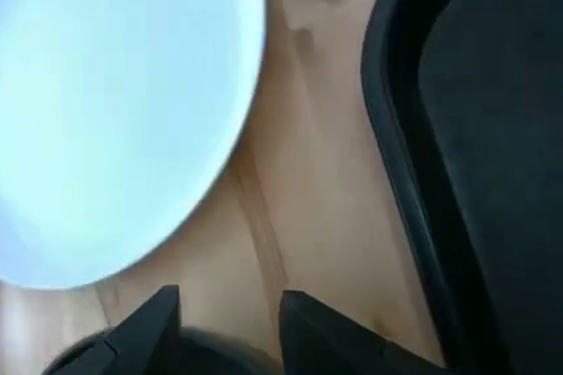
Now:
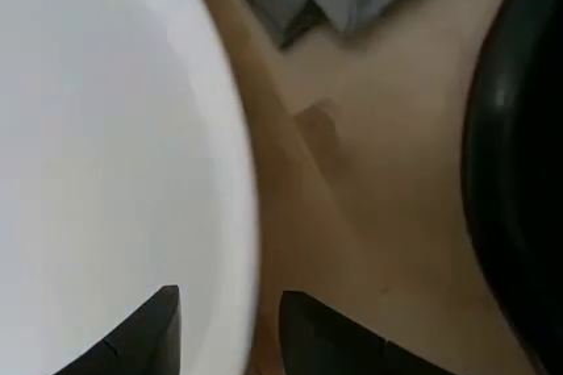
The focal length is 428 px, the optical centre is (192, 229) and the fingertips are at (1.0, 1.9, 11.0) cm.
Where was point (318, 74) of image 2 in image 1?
[310, 9]
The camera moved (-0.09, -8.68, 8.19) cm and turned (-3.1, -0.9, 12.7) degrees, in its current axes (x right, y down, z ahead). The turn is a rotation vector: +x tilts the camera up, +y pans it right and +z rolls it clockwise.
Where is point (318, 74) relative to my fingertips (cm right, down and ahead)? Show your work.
Same point in image 1: (310, 9)
Lens distortion: small
With the camera's turn undone = (310, 9) rotated by (3.1, 0.9, -12.7) degrees = (265, -44)
Disparity in y = -44 − 74 = -118 px
Pixels from centre = -44 − 229 = -273 px
Depth = (focal length × move down − pixels from centre × move ahead) / disparity = (428 × (-8.68) − (-273) × 8.19) / (-118) = (-3715.04 − (-2235.87)) / (-118) = -1479.17 / (-118) = 12.5 cm
Right of the camera = (x − centre x) × depth / focal length = (318 − 192) × 12.5 / 428 = 3.7 cm
Down from the camera = (y − centre y) × depth / focal length = (74 − 229) × 12.5 / 428 = -4.5 cm
From the fingertips = (right, down, depth) − fingertips = (3.7, -4.5, 12.5) − (1.0, 1.9, 11.0) = (2.7, -6.4, 1.5) cm
Would closing now pinch that exact spot? no
